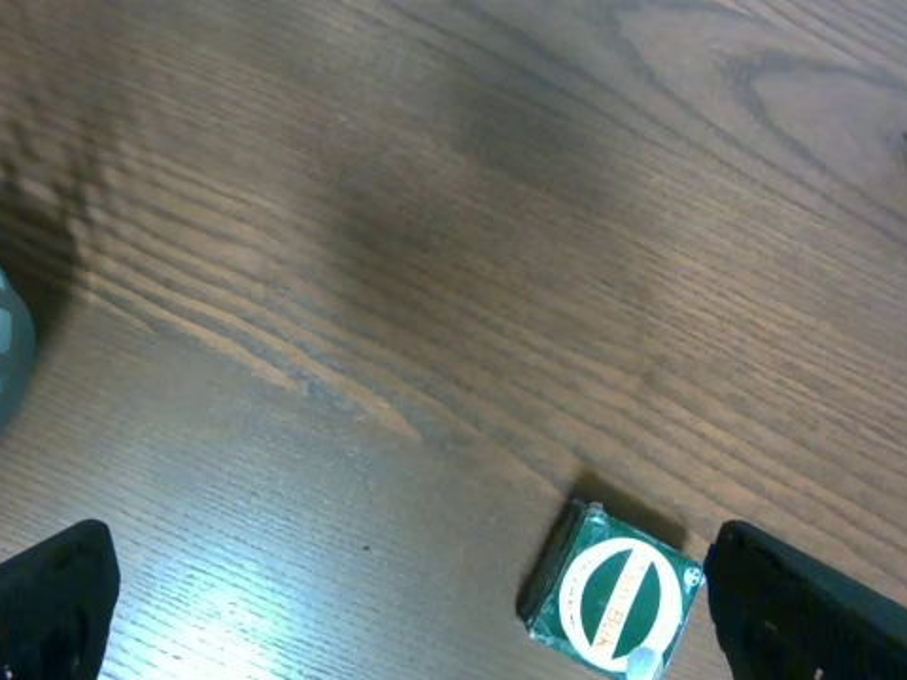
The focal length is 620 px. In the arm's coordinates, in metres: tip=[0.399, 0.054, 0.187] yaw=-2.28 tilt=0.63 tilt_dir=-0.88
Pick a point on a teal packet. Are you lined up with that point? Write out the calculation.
Teal packet: pixel (615, 584)
Spot straight below the gripper: (353, 480)
Error right in the picture ~ 0.114 m
Error up in the picture ~ -0.043 m
Picture right, in the arm's axes = (cos(yaw), sin(yaw)) = (cos(-2.28), sin(-2.28)) = (-0.651, -0.759)
Picture up, in the arm's axes = (-sin(yaw), cos(yaw)) = (0.759, -0.651)
Move = error right * picture right + error up * picture up = 0.114 * (-0.651, -0.759) + (-0.043) * (0.759, -0.651) = (-0.107, -0.059) m
Target = tip + move = (0.399, 0.054) + (-0.107, -0.059) = (0.292, -0.005) m
Distance to move = sqrt((-0.107)**2 + (-0.059)**2) = 0.122 m
Lined up (within 0.02 m)? 0.122 >= 0.02, so no
